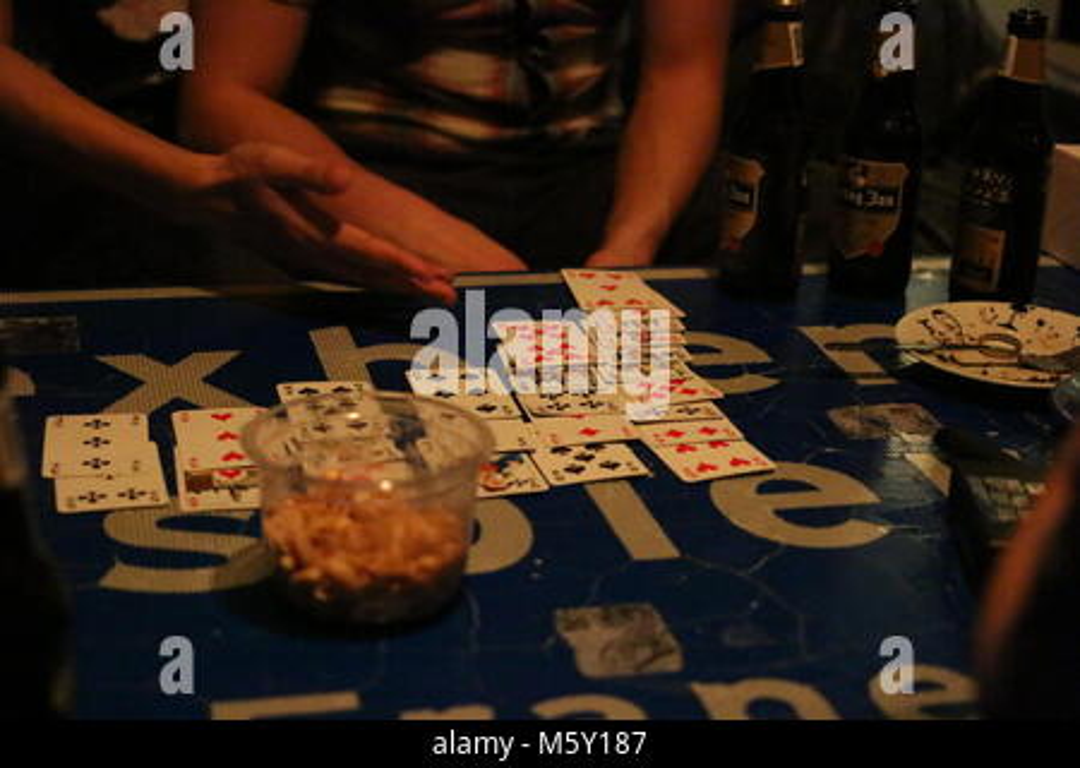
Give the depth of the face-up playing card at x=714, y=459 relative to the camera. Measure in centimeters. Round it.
around 134 cm
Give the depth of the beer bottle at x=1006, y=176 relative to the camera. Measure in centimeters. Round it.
around 157 cm
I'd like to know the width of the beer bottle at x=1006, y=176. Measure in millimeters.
around 62 mm
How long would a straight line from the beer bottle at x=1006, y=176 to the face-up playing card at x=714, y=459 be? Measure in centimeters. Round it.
around 39 cm
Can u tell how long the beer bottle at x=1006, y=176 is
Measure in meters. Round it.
around 0.22 m
